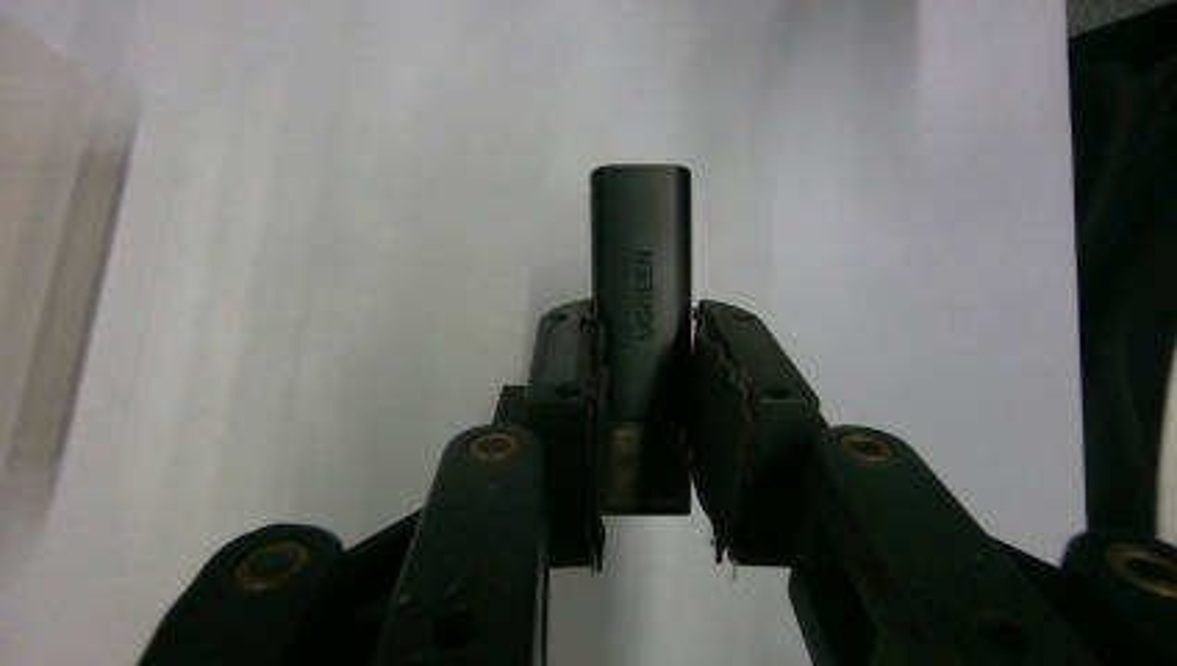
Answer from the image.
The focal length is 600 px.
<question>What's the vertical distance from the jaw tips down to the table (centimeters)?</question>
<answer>4.9 centimeters</answer>
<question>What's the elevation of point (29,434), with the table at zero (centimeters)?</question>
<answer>0.0 centimeters</answer>
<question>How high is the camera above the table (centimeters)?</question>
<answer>16.2 centimeters</answer>
